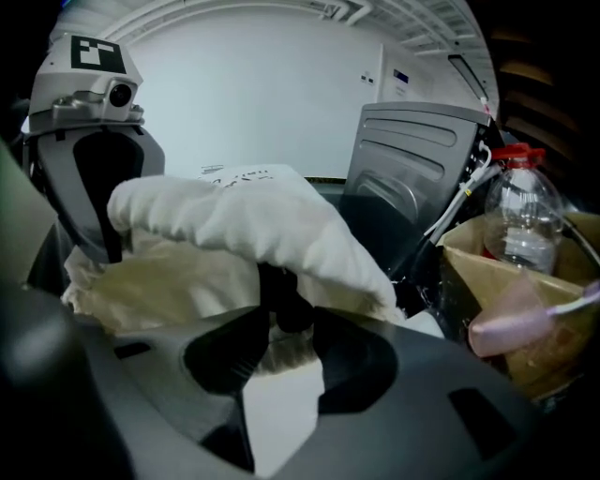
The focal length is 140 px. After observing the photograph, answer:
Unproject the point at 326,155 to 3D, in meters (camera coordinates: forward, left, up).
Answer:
(1.680, -0.449, 1.117)

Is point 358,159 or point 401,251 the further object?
point 358,159

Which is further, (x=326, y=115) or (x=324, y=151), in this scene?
(x=324, y=151)

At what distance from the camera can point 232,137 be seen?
53.53 inches

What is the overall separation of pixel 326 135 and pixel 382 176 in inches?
59.35

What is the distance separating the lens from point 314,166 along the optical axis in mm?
1768

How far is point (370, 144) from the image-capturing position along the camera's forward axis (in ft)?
1.534

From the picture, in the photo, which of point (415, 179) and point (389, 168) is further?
point (389, 168)

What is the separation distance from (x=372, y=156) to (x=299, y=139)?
1382 mm

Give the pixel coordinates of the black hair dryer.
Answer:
[279,288]

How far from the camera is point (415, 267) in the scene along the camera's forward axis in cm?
16.5

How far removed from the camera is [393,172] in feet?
1.292

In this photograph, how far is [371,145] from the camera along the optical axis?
46.6cm

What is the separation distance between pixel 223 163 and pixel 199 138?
43.2 cm

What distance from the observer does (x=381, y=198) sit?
0.333m

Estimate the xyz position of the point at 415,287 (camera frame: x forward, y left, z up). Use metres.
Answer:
(0.141, -0.156, -0.061)

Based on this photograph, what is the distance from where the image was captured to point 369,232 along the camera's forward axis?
0.725ft

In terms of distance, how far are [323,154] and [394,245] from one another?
187.3 centimetres
